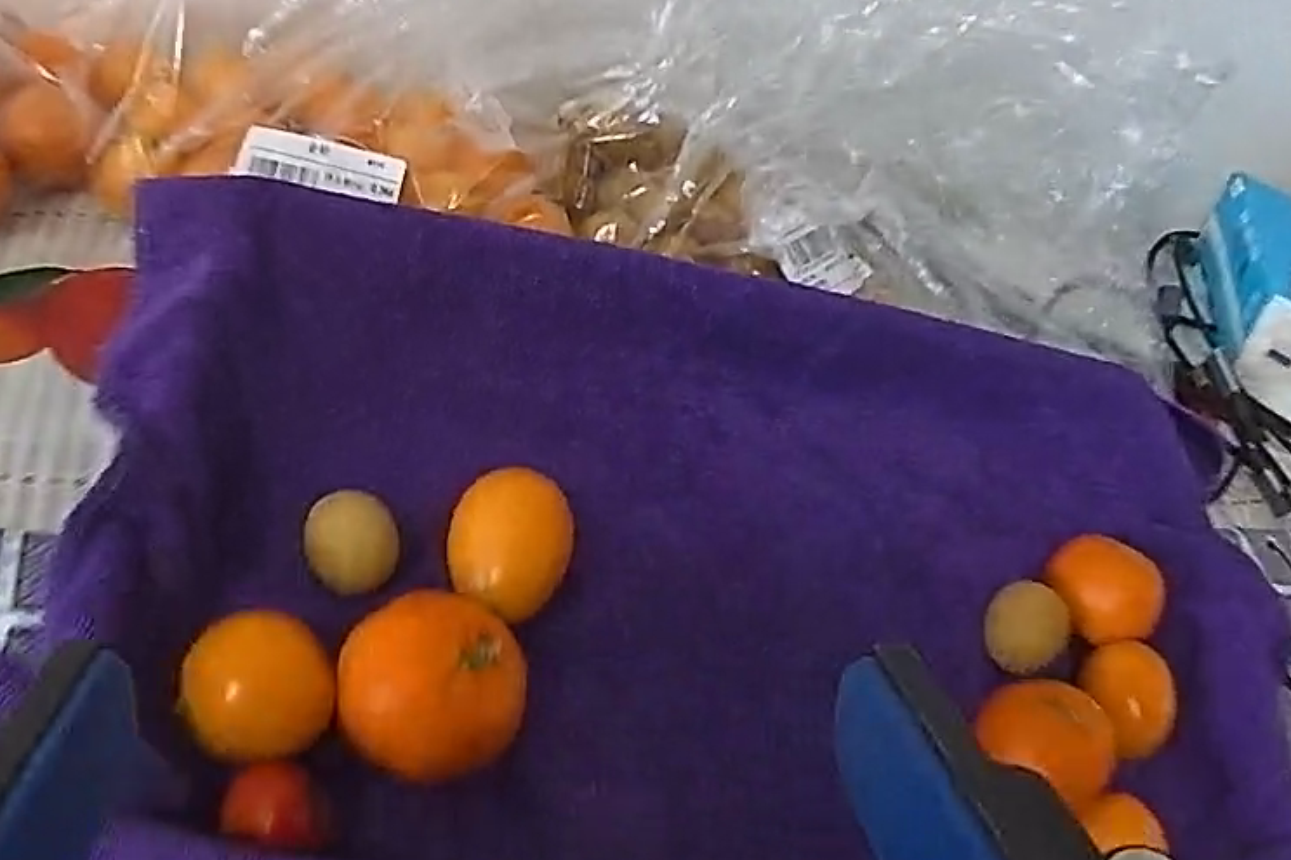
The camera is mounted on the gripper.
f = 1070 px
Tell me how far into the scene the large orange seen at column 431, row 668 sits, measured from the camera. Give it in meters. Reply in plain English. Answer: The distance from the camera to the large orange seen at column 431, row 668 is 0.218 meters.
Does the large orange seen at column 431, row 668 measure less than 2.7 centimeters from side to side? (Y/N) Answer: N
